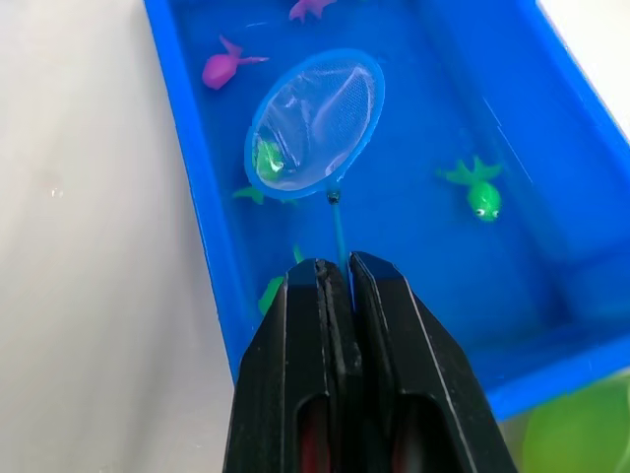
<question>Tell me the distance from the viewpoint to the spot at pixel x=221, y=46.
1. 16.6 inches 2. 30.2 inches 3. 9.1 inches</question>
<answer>3</answer>
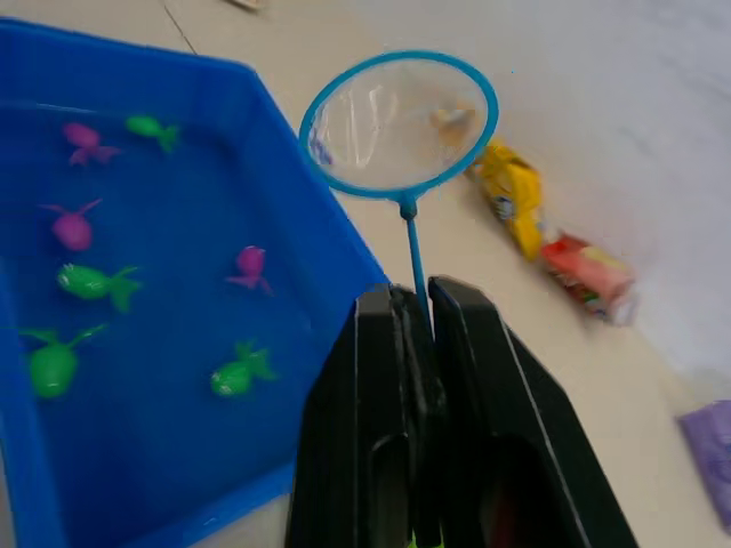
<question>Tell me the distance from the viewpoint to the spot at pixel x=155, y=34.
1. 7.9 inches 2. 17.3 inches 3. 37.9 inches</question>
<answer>2</answer>
